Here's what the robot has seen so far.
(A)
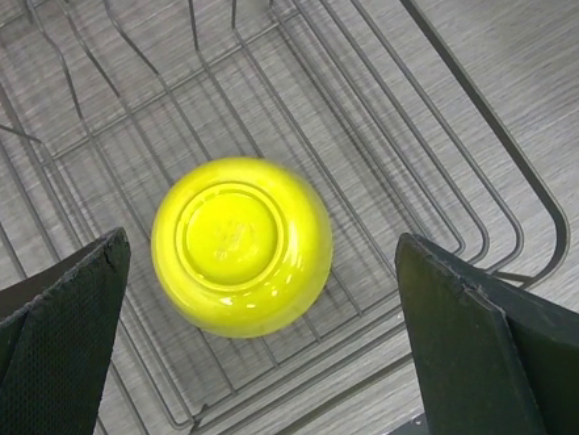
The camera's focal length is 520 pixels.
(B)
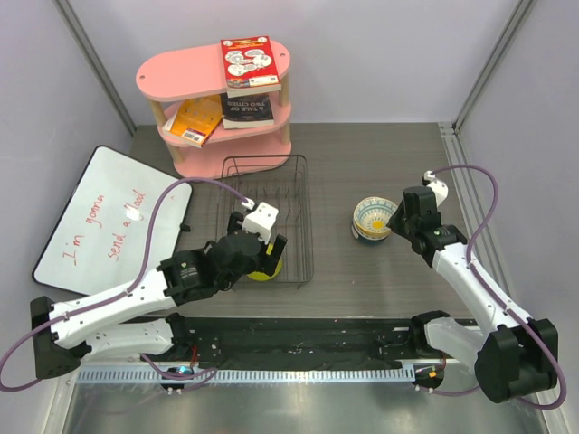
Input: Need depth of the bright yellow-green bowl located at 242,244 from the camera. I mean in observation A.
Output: About 274mm.
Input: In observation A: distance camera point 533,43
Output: About 354mm.
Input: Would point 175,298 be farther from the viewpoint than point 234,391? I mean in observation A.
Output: No.
